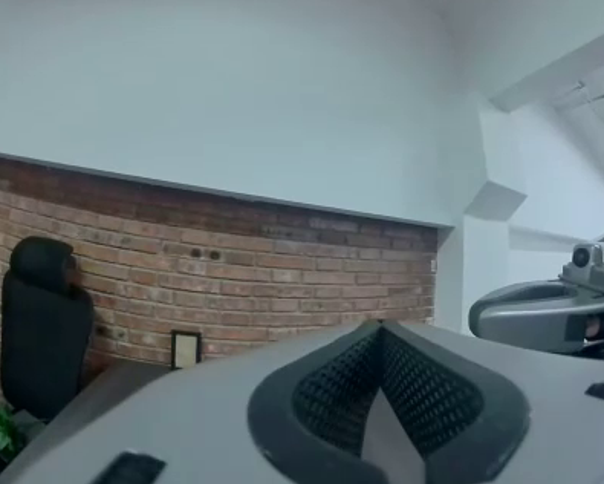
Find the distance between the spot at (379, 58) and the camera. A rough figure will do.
939 millimeters
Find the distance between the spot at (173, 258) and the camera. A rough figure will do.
920 millimeters
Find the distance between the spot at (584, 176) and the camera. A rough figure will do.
1458 millimeters
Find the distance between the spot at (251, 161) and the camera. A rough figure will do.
838 millimeters
